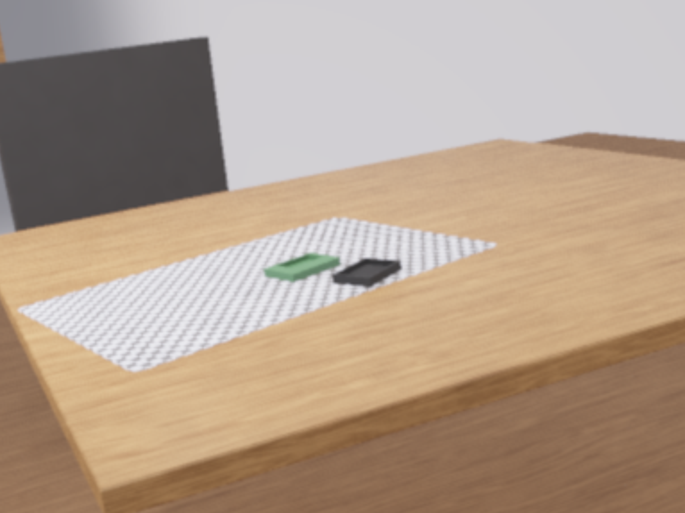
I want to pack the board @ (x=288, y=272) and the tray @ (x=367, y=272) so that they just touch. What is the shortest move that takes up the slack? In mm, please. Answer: 36
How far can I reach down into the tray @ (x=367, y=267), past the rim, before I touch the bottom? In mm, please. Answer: 8
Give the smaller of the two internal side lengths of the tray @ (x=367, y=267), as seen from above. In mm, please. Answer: 48
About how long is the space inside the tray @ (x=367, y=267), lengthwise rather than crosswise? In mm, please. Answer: 71
